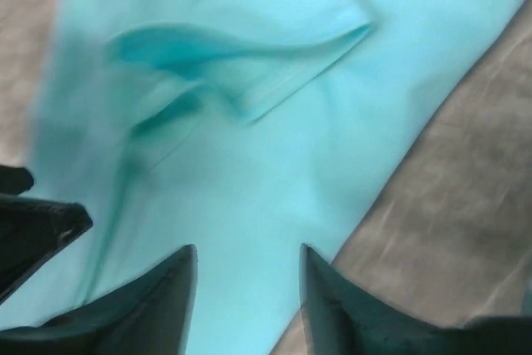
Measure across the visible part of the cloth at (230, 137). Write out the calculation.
Physical span ≈ 23.8 cm
Edges: (59, 13), (354, 226)
Span in the image = √((354 − 59)² + (226 − 13)²) = 364 px
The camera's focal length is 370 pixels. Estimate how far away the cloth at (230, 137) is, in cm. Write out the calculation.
Distance = focal length × physical span ÷ span in the image = 370 × 23.8 ÷ 364 = 24.2 cm
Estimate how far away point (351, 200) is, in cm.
21.8
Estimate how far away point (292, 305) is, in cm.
24.4
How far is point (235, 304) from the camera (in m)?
0.255
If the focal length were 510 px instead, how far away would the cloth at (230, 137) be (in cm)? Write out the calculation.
Distance = focal length × physical span ÷ span in the image = 510 × 23.8 ÷ 364 = 33.3 cm
